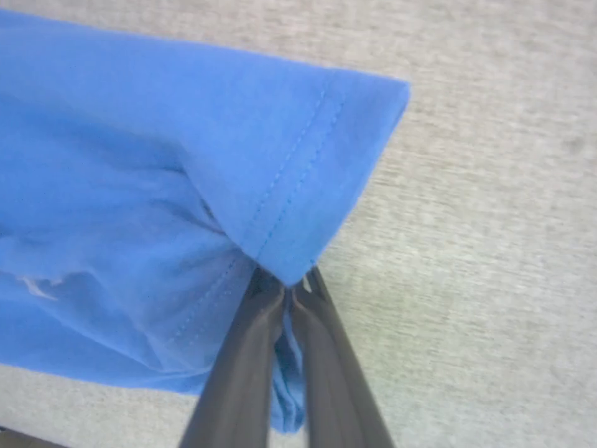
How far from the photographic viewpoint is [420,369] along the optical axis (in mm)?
114

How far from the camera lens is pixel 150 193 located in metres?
0.105

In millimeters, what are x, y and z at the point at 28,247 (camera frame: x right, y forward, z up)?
(-102, 106, -9)

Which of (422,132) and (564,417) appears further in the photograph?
(564,417)

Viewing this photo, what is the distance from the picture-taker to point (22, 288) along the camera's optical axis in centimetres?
11.3

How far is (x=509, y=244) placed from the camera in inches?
4.11

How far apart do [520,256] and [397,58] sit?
0.076 metres

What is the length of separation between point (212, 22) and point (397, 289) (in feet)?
0.347

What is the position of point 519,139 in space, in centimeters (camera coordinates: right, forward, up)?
(6.9, 9.9, 2.6)

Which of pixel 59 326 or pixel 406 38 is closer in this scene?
pixel 406 38

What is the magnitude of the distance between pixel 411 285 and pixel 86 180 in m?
0.120

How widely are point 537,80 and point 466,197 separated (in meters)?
0.041

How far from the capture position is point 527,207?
0.336ft

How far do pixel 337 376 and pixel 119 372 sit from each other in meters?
0.104

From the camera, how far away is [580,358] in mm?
113

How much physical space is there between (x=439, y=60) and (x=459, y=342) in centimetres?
9.4

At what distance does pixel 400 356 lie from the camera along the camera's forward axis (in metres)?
0.113

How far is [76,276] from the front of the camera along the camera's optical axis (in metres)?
0.109

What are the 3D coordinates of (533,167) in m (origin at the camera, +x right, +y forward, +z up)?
(0.074, 0.100, 0.018)

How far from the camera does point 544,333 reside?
11.1cm
